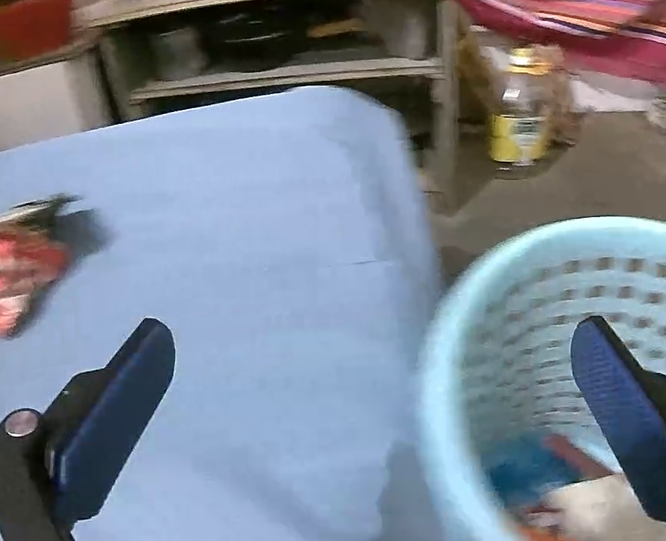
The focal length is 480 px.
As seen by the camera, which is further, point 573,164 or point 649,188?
point 573,164

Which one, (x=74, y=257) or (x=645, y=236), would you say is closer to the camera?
(x=645, y=236)

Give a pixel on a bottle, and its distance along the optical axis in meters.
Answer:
(518,116), 1.101 meters

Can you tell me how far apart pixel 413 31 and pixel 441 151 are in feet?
0.906

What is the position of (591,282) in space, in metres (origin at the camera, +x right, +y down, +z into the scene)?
(0.174, 0.014, 0.296)

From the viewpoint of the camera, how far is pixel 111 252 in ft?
1.126

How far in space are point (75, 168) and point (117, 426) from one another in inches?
17.27

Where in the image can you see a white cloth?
(596, 513)

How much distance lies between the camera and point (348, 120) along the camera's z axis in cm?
46.0

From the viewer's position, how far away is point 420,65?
3.003 ft

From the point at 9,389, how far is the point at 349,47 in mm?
945

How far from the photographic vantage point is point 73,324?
293mm

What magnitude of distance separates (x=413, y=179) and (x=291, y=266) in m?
0.176

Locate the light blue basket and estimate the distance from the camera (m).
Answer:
[643,253], 0.274 m

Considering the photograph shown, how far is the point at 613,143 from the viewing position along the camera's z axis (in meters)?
1.264

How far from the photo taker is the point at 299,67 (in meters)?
0.967

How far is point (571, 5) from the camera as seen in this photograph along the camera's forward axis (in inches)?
43.54

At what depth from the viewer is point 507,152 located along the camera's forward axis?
1.158 meters

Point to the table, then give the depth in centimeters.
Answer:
(227, 237), 34.1 centimeters

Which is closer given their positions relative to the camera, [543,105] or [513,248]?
[513,248]

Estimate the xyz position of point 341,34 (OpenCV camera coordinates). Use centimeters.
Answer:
(1.4, -51.0, 96.7)
